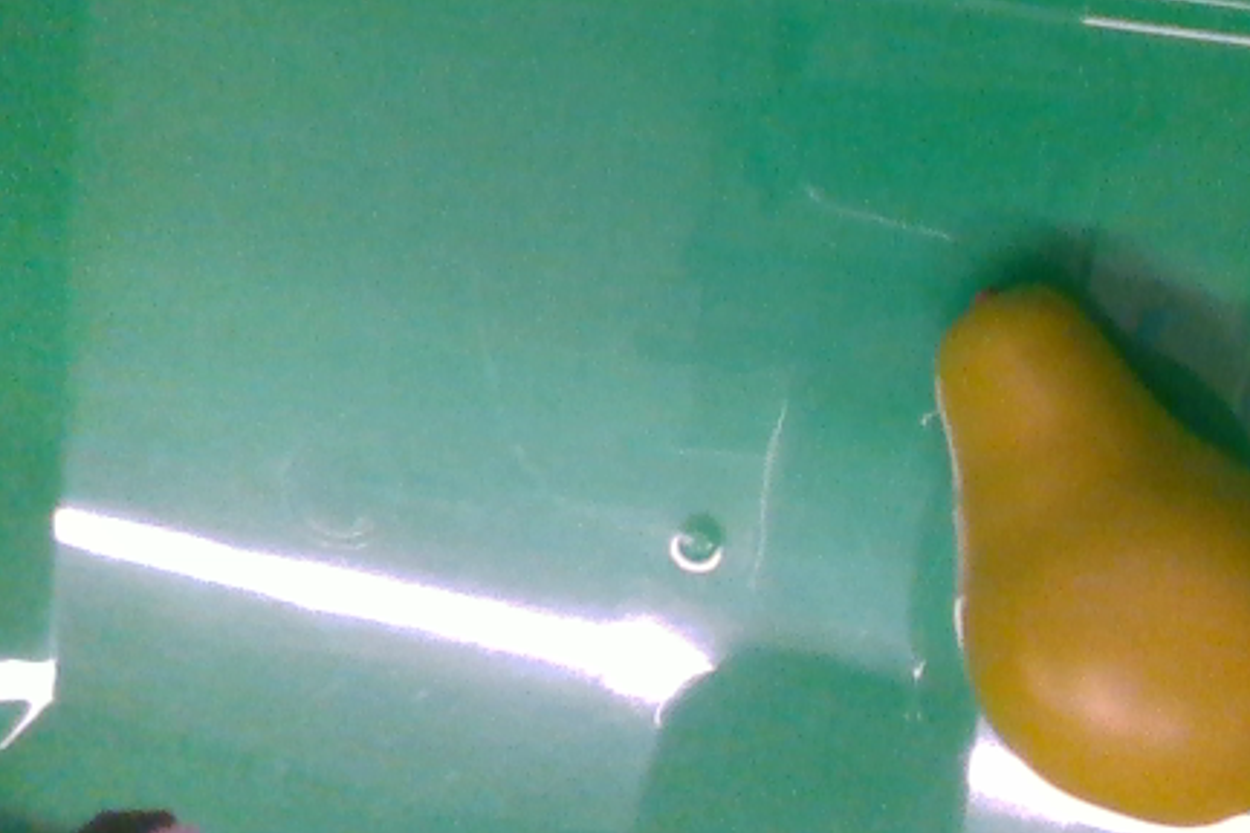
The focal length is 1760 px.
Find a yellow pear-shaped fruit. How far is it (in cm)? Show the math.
Pixel: (1147, 620)
Edges: (981, 705), (1219, 452)
Size in pixels = sqrt((1219 - 981)^2 + (705 - 452)^2) = 347 px
Real size ≈ 6.1 cm
Distance from the camera = focal length * real size / size in pixels = 1760 * 6.1 / 347 = 30.9 cm
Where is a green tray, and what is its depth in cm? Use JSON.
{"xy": [452, 140], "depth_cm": 35.2}
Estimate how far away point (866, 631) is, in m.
0.361
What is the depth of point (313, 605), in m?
0.369
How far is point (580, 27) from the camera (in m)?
0.347
